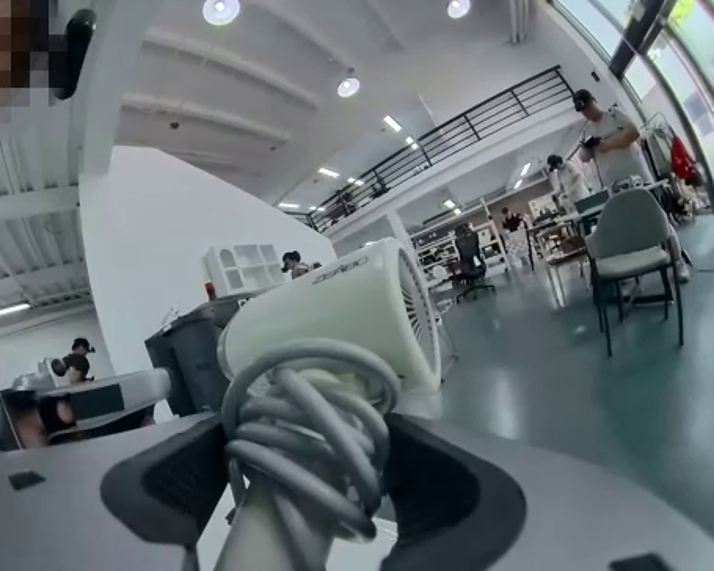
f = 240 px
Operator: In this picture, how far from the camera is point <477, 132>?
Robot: 4.52 m
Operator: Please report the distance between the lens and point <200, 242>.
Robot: 2.41 m
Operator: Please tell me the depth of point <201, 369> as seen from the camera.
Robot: 1.13 m
